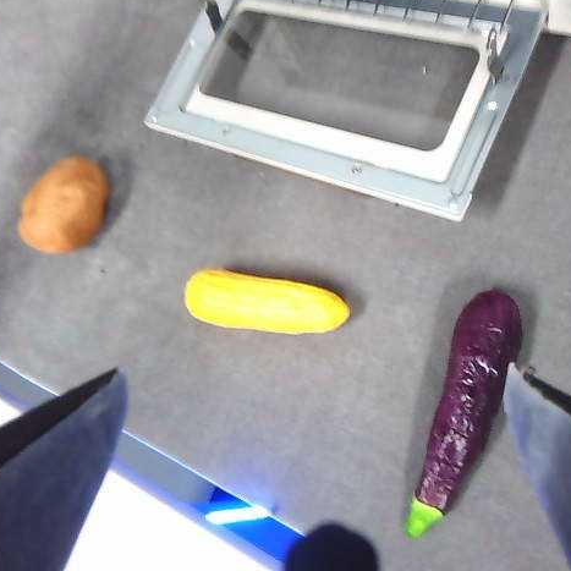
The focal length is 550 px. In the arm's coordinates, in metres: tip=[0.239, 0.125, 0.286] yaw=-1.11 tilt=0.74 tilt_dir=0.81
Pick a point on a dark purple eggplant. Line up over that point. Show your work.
Dark purple eggplant: pixel (473, 401)
Spot straight below the gripper: (434, 428)
Offset right in the image ≈ 0.027 m
Offset up in the image ≈ 0.017 m
Image right, in the arm's axes = (cos(yaw), sin(yaw)) = (cos(-1.11), sin(-1.11)) = (0.445, -0.896)
Image up, in the arm's axes = (-sin(yaw), cos(yaw)) = (0.896, 0.445)
Move = offset right * image right + offset up * image up = 0.027 * (0.445, -0.896) + 0.017 * (0.896, 0.445) = (0.027, -0.017) m
New position = tip + move = (0.239, 0.125) + (0.027, -0.017) = (0.266, 0.108) m
Length of the move = sqrt(0.027^2 + (-0.017)^2) = 0.032 m
Lined up to begin with (within 0.02 m)? 0.032 >= 0.02, so no
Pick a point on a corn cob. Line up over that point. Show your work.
Corn cob: pixel (268, 303)
Spot straight below the gripper: (434, 428)
Offset right in the image ≈ -0.116 m
Offset up in the image ≈ 0.090 m
Image right, in the arm's axes = (cos(yaw), sin(yaw)) = (cos(-1.11), sin(-1.11)) = (0.445, -0.896)
Image up, in the arm's axes = (-sin(yaw), cos(yaw)) = (0.896, 0.445)
Move = offset right * image right + offset up * image up = -0.116 * (0.445, -0.896) + 0.090 * (0.896, 0.445) = (0.029, 0.144) m
New position = tip + move = (0.239, 0.125) + (0.029, 0.144) = (0.268, 0.269) m
Length of the move = sqrt(0.029^2 + 0.144^2) = 0.147 m
Lined up to begin with (within 0.02 m)? 0.147 >= 0.02, so no
